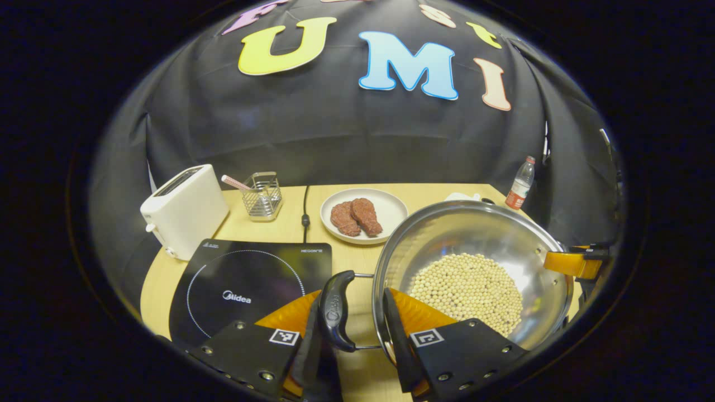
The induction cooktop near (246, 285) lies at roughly 0.205m from the camera.
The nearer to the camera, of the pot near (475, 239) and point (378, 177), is the pot near (475, 239).
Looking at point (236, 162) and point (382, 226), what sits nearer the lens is point (382, 226).
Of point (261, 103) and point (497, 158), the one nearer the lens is point (261, 103).
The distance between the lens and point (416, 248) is 0.210m.
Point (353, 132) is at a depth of 0.538m.
